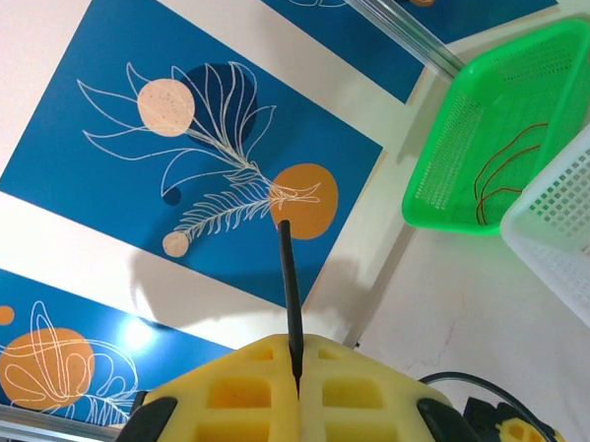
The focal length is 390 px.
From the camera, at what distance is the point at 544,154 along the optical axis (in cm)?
53.7

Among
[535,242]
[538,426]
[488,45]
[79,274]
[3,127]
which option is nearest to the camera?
[538,426]

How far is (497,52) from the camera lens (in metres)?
0.71

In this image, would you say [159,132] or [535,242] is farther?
[159,132]

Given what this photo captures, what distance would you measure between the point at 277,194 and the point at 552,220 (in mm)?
473

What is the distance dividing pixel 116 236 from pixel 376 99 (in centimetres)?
59.4

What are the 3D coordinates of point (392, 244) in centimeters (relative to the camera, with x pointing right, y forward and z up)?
(22.9, 91.4, -5.5)

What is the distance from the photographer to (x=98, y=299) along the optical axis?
2.346 feet

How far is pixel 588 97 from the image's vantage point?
59.9cm

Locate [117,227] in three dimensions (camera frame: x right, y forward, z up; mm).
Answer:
(-325, 704, -12)

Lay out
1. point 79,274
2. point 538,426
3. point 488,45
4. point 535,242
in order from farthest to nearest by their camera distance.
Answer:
point 488,45 → point 79,274 → point 535,242 → point 538,426

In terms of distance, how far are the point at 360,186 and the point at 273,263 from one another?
253 millimetres

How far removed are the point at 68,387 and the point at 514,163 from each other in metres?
0.92

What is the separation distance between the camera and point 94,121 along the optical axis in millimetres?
660

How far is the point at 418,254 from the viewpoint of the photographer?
0.81 meters

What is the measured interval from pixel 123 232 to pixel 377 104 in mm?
579

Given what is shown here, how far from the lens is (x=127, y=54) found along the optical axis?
0.66 metres

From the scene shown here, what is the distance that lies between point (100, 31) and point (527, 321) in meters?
0.81

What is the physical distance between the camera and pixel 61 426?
722 mm

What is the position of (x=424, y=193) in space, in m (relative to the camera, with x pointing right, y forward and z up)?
(0.254, 0.763, 0.055)

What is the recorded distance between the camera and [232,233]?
77.7cm

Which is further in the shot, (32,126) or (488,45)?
(488,45)
